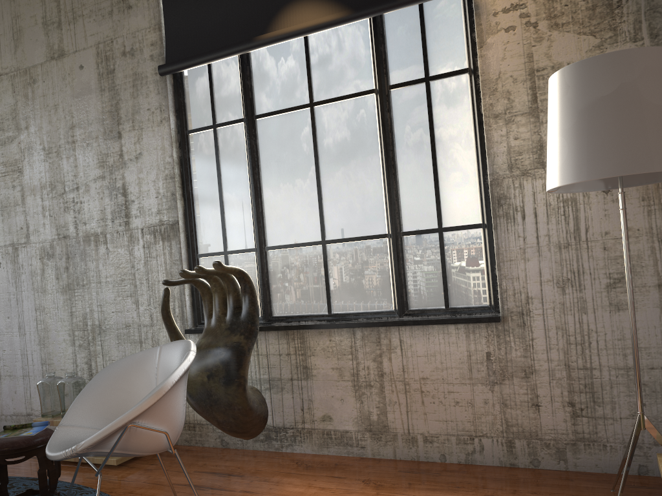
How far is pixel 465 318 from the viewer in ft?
12.2

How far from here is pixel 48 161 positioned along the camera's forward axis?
5.34 meters

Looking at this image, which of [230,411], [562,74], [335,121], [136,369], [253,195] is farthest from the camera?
[253,195]

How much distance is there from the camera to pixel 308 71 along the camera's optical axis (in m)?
4.29

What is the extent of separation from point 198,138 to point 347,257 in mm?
1654

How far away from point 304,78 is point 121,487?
3.21m

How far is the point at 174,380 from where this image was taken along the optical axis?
2783mm

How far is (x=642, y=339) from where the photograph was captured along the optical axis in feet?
11.0

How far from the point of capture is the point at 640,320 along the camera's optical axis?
11.0ft

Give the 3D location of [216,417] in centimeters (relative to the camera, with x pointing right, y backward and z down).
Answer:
(-78, -391, 103)

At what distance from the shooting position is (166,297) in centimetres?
402

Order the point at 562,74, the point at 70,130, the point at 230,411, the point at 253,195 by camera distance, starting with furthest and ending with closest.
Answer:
the point at 70,130, the point at 253,195, the point at 230,411, the point at 562,74

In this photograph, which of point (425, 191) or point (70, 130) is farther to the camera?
point (70, 130)

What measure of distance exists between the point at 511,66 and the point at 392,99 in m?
0.83

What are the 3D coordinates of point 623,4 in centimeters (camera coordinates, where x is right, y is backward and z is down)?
(170, -332, -152)

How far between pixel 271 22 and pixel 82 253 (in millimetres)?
2657

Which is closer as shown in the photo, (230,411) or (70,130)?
(230,411)

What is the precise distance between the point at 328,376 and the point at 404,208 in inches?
52.8

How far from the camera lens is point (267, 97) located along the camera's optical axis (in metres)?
4.46

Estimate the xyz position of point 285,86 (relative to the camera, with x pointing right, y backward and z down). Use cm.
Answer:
(-35, -439, -138)

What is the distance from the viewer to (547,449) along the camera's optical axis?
358cm

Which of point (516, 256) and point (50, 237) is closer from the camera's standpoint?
point (516, 256)

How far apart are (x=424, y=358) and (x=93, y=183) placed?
3309mm
